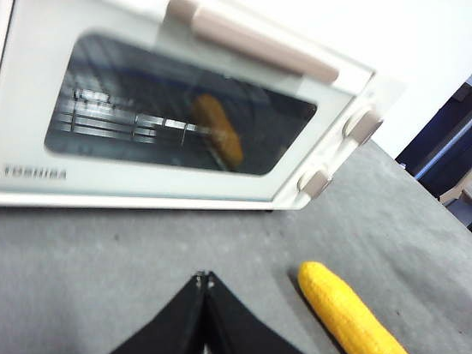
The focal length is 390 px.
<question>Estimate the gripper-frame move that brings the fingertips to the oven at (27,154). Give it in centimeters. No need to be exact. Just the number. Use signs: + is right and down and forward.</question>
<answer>(-11, -1, 14)</answer>
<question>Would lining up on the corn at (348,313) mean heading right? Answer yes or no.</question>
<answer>Yes</answer>
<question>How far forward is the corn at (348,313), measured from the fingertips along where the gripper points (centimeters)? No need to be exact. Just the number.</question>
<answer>20</answer>
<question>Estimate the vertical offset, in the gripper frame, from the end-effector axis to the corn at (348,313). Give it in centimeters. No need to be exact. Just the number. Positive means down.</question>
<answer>15</answer>
